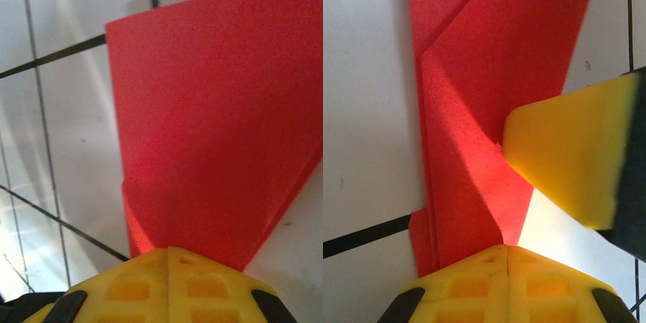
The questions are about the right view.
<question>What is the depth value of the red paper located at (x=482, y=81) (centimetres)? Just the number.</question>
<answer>8.1</answer>
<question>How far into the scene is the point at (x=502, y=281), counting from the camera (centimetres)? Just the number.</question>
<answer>6.8</answer>
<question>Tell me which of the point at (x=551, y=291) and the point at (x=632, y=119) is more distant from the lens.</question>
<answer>point at (x=551, y=291)</answer>
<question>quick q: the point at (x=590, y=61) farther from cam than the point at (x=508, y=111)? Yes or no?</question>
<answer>yes</answer>
